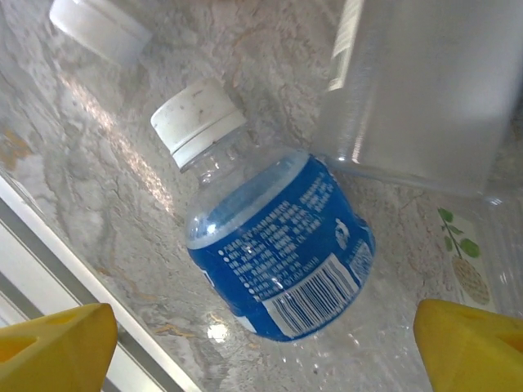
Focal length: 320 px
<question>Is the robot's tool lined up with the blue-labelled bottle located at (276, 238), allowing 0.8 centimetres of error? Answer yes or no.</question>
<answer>No</answer>
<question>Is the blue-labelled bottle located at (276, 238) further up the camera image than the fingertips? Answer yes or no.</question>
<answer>Yes</answer>
